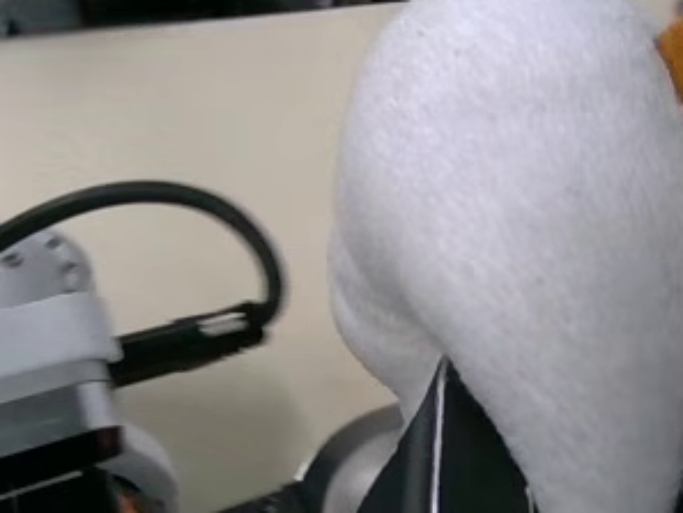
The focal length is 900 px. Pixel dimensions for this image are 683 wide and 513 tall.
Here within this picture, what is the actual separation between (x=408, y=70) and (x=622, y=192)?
0.079 ft

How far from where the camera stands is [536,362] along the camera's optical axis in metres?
0.064

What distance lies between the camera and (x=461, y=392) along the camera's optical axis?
0.233 feet

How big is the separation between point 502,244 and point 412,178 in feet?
0.039

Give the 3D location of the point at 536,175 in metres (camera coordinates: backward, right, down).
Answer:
(-0.069, 0.015, -0.006)

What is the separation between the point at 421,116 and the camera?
0.078 m

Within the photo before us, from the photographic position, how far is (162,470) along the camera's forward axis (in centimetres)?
24.1

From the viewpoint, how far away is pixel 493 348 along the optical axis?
0.067 metres

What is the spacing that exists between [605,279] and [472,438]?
0.015 m

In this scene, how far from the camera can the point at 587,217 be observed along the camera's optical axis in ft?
0.219

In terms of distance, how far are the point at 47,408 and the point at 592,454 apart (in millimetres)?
133

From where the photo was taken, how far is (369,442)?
281 mm

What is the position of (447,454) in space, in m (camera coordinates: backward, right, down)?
(-0.064, 0.008, 0.014)

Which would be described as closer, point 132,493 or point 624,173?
point 624,173

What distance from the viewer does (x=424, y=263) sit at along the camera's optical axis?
7.4 cm

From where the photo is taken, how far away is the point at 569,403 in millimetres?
62

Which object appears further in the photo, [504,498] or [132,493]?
[132,493]

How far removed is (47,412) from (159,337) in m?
0.031

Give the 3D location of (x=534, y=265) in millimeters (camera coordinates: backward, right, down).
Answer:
(-66, 14, 1)
